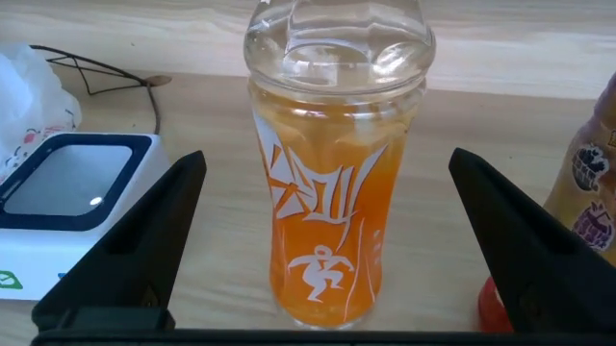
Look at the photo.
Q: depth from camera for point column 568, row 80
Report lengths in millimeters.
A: 425 millimeters
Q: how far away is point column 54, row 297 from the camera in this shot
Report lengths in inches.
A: 2.6 inches
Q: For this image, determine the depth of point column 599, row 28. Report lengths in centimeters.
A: 38.3 centimeters
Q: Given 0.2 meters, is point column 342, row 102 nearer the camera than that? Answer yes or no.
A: Yes
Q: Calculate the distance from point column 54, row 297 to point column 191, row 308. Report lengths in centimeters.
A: 16.9 centimeters
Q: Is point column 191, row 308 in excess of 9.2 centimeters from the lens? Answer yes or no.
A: Yes
